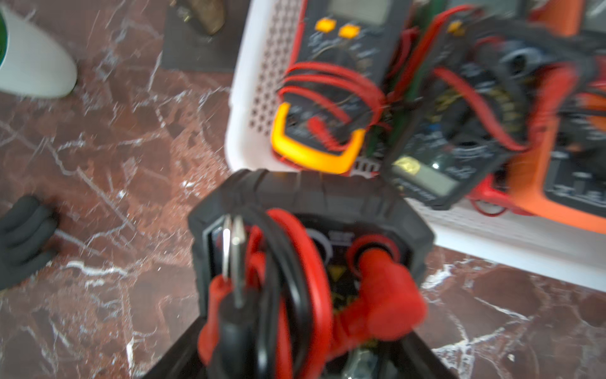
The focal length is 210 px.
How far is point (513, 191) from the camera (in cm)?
16.1
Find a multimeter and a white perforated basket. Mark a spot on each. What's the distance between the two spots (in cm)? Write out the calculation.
Multimeter: at (348, 33), depth ≈ 14.6 cm
White perforated basket: at (468, 234), depth ≈ 16.4 cm
Difference in the image plane ≈ 16.4 cm
Depth difference = 16.4 - 14.6 = 1.8 cm
Distance = sqrt(difference in the image plane^2 + depth difference^2) = sqrt(16.4^2 + 1.8^2) = 16.5 cm
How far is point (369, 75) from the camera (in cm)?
14.4
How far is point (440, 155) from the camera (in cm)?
15.7
